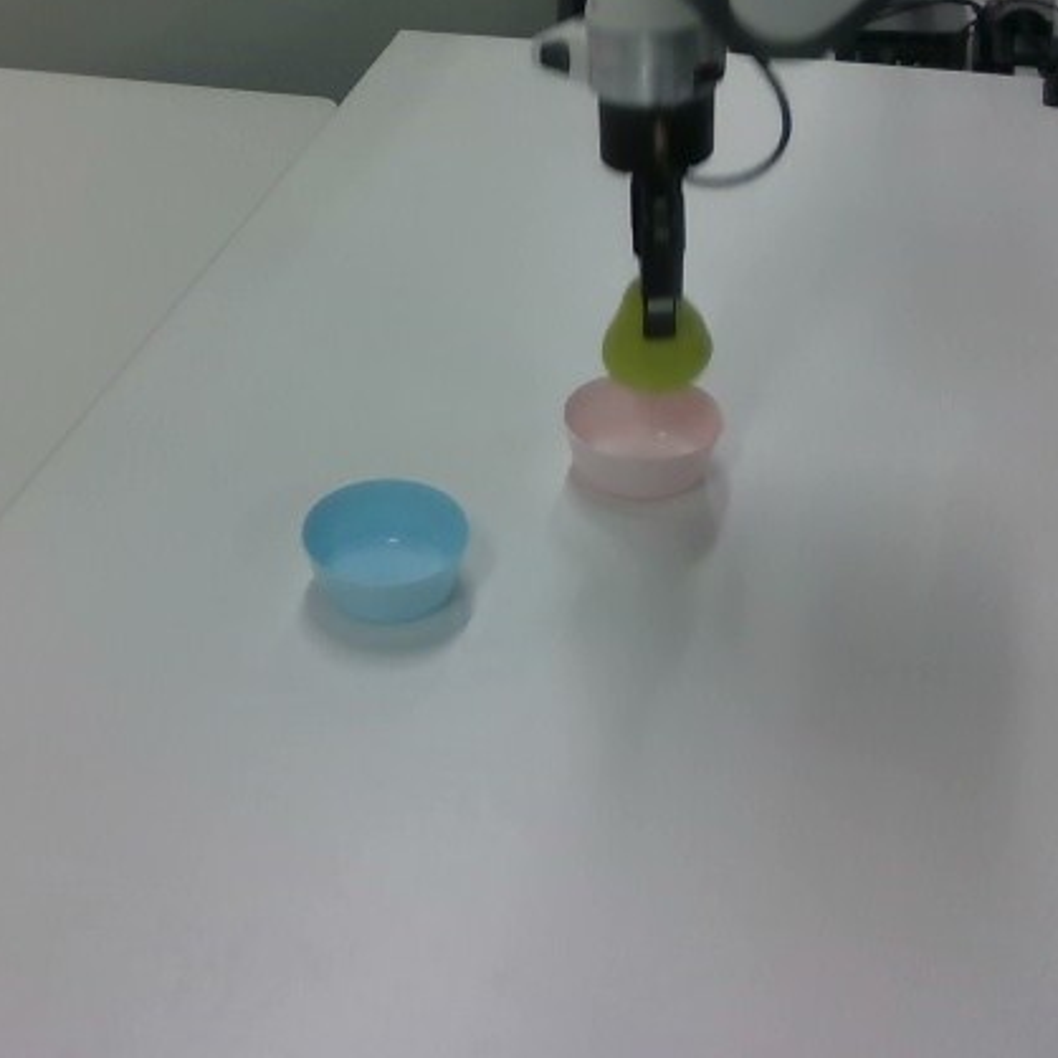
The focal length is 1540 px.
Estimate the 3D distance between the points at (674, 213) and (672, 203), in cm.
0.7
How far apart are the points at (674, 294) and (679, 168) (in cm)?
8.5
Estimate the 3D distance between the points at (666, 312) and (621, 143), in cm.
12.7
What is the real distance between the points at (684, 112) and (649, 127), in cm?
2.4
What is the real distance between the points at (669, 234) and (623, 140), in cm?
6.7
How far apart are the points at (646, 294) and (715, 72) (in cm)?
15.3
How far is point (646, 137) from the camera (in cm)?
99.0
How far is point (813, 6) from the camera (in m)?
0.821
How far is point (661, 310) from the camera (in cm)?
106.1
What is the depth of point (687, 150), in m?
0.994
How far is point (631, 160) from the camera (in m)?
1.003
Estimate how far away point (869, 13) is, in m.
0.831
